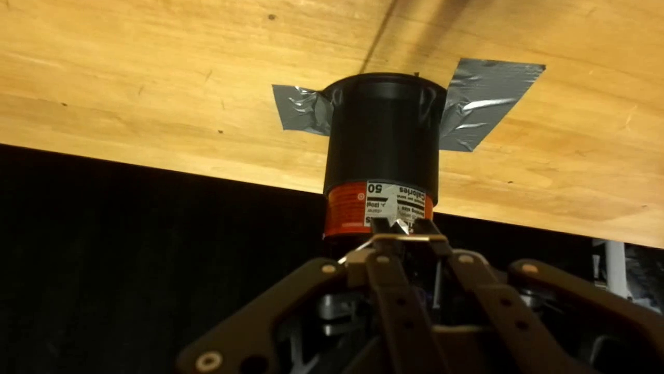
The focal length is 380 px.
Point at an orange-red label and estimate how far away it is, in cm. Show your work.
Pixel: (360, 200)
Opposite edges: (326, 210), (432, 201)
Span in the image = sqrt((432 - 326)^2 + (210 - 201)^2) = 106 px
True span: about 7.0 cm
Distance = focal length * true span / span in the image = 380 * 7.0 / 106 = 25.1 cm
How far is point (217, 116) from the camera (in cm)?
32.6
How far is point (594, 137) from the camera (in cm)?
30.1
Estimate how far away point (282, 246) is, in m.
0.69
